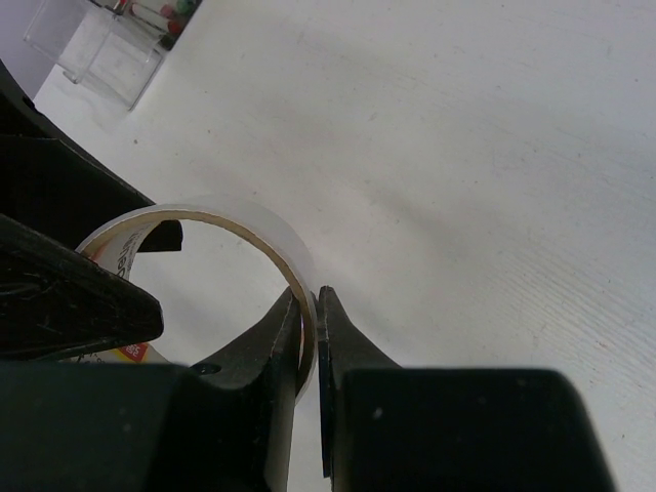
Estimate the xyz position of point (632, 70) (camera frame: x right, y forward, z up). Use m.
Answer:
(0.186, 0.243, 0.111)

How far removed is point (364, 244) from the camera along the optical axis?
295 millimetres

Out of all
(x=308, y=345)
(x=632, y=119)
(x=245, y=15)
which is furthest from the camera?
(x=245, y=15)

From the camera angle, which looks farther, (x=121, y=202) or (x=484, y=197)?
(x=484, y=197)

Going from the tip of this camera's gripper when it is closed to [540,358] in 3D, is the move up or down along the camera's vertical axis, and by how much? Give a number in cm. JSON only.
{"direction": "down", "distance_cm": 4.5}

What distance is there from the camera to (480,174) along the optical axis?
0.884 feet

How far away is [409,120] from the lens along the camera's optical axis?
0.988 ft

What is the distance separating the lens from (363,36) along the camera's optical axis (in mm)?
337

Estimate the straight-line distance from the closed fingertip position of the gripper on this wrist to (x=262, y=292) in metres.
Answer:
0.182

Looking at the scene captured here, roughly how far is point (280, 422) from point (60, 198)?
0.481ft

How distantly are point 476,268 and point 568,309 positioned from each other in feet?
0.185

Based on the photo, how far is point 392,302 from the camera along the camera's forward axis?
277 mm

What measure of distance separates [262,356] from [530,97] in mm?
267

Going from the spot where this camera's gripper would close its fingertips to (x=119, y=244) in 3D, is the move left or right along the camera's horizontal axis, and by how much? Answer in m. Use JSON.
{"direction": "left", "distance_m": 0.065}

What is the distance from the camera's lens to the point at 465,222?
0.875 feet

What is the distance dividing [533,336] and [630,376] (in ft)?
0.162

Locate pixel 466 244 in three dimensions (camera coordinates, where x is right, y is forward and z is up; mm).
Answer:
(91, 263, 5)

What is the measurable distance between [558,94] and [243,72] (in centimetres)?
27.7

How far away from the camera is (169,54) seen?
45.0 cm

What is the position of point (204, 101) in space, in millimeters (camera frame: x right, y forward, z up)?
(-126, 405, 152)

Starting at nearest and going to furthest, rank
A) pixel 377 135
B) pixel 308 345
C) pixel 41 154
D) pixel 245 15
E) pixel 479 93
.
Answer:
pixel 308 345, pixel 41 154, pixel 479 93, pixel 377 135, pixel 245 15

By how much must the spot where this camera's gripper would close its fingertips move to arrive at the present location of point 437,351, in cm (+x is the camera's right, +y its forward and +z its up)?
(7.6, 10.7, -4.7)

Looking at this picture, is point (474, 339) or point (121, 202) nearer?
point (121, 202)

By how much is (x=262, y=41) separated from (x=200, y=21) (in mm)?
106

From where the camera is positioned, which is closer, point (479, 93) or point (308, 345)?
point (308, 345)

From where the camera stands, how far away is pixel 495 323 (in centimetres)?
24.6

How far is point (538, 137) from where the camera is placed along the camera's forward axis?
25.8 centimetres
